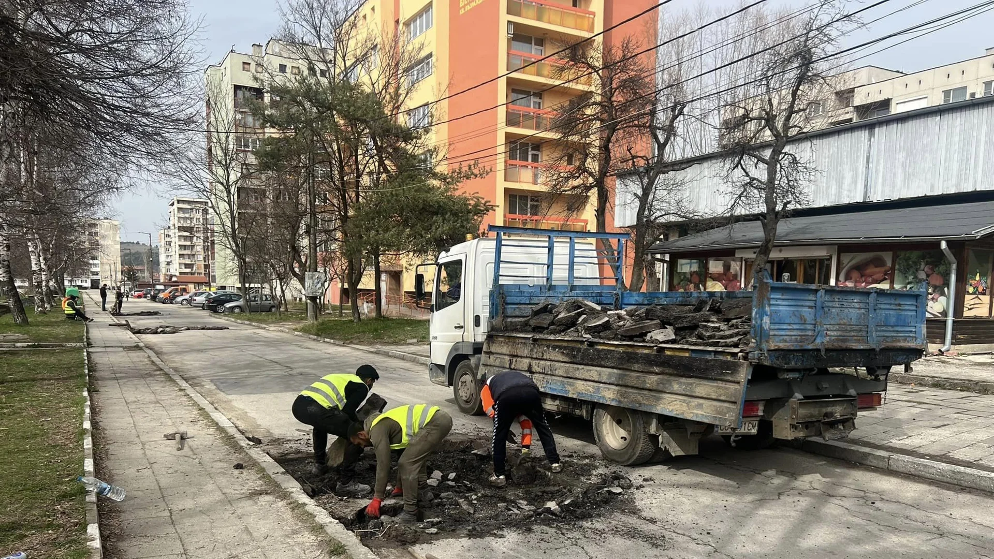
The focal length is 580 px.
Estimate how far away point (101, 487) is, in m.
4.617
